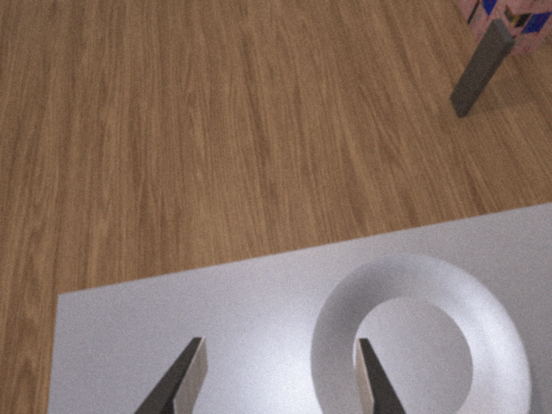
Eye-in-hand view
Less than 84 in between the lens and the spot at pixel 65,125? yes
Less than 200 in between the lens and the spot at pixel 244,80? yes
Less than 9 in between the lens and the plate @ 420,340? no
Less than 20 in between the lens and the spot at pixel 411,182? no
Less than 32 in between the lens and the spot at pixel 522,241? yes
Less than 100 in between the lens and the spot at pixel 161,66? yes
